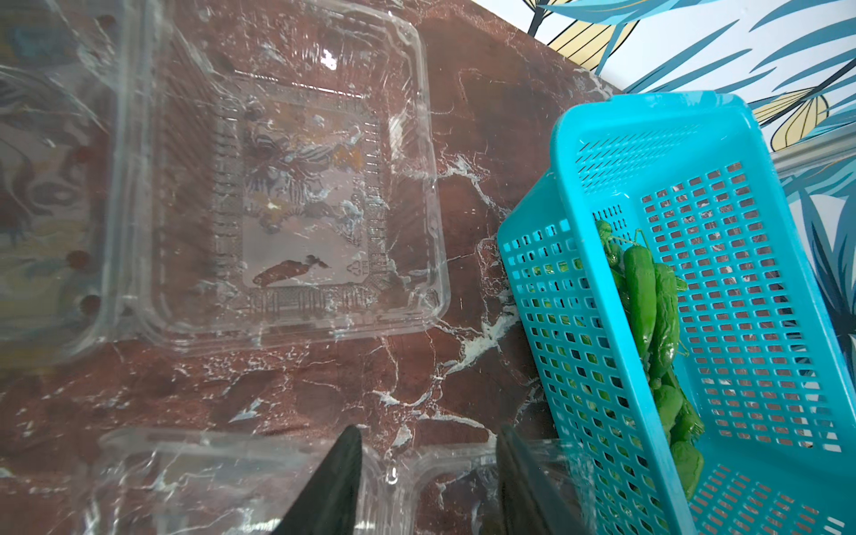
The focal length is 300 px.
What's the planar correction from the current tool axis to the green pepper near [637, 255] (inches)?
right 7.3 inches and down 0.9 inches
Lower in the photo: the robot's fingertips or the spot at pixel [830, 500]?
the spot at pixel [830, 500]
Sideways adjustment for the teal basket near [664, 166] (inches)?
right 9.5 inches
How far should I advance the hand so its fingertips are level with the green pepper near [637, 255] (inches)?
roughly 7.0 inches
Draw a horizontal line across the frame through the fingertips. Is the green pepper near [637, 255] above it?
yes
